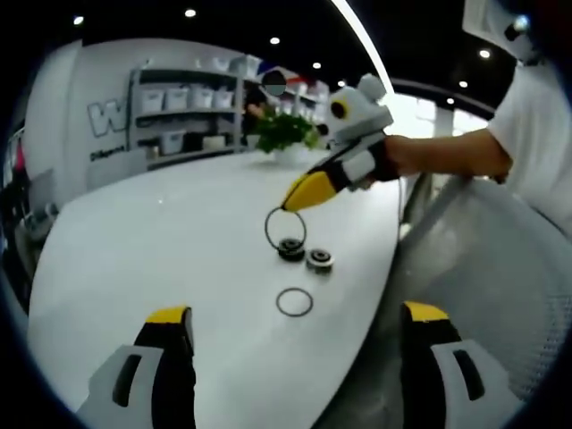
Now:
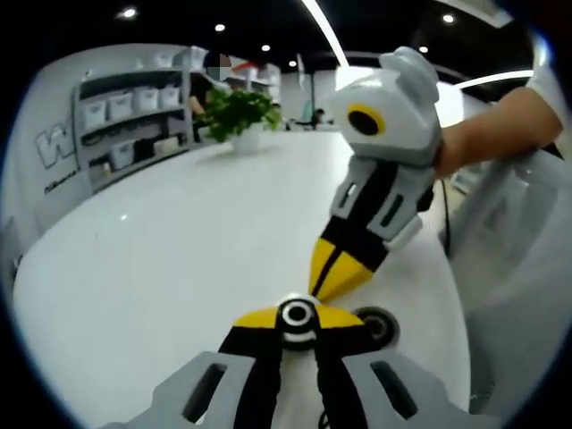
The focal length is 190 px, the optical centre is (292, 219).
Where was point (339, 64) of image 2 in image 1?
[385, 91]
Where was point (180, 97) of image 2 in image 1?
[233, 101]
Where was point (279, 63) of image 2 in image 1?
[328, 81]
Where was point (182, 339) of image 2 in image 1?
[230, 250]
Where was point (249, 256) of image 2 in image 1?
[274, 225]
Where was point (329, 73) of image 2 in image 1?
hidden
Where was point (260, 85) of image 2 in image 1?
[308, 101]
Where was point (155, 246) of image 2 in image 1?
[216, 212]
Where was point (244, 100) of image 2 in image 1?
[289, 123]
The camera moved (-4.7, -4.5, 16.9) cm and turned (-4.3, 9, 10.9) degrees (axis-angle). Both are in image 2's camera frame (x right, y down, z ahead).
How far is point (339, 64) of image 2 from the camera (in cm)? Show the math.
Same point in image 1: (385, 91)
Lens distortion: too large to triangulate
Depth ~ 365.0 cm
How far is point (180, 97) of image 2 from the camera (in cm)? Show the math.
Same point in image 1: (233, 101)
Lens distortion: too large to triangulate
Depth ~ 174.2 cm
